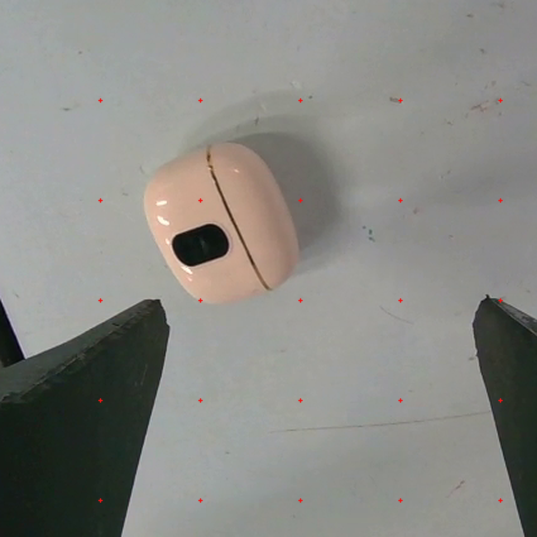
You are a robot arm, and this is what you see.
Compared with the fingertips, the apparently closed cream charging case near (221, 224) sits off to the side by 0.03 metres to the left.
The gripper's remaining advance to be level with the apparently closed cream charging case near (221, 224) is 0.03 metres.
